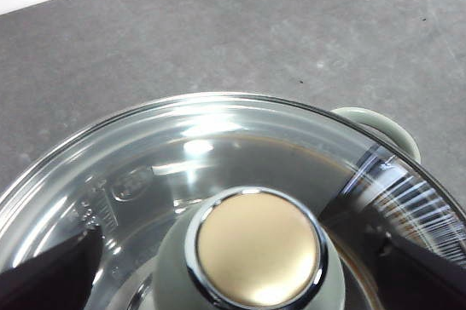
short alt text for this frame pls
Wrist view over a glass-lidded pot
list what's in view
A pot with a glass lid and a knob on top, a side handle, a grey surface, and dark gripper fingers at the edges.
How far must the end effector travel sideways and vertically to aim directly at the knob at column 253, row 247? Roughly is fine.
right by 7 mm / down by 0 mm
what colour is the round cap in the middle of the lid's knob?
Gold, with a shiny silver rim
